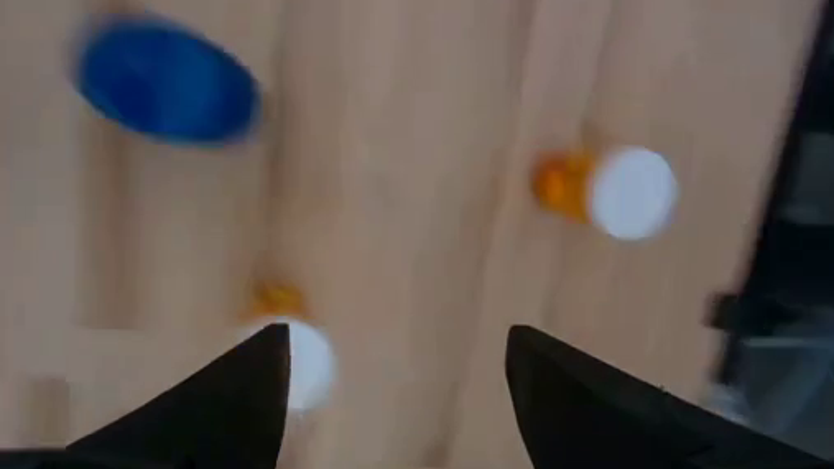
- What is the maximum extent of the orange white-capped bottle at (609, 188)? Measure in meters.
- 0.078 m
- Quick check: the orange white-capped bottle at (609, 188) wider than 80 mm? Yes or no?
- no
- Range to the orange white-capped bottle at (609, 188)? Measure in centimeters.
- 25.9 cm
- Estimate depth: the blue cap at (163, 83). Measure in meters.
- 0.182 m
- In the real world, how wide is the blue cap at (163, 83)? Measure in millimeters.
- 39 mm
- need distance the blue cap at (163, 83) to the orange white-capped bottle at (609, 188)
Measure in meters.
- 0.206 m
